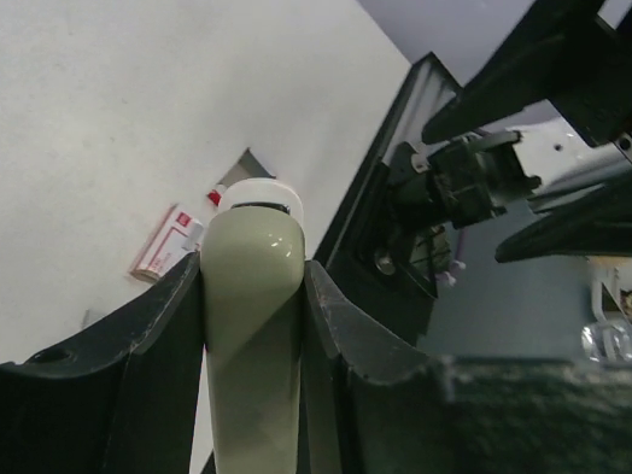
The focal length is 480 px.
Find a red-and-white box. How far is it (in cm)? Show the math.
Location: (179, 233)
Opposite edges: (148, 280), (193, 216)
Size in the image = sqrt((193 - 148)**2 + (280 - 216)**2) = 78 px
True size ~ 6.2 cm
Depth = focal length * true size / size in the image = 480 * 6.2 / 78 = 38.2 cm
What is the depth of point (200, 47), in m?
0.461
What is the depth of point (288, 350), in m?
0.134
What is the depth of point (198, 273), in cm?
12.8
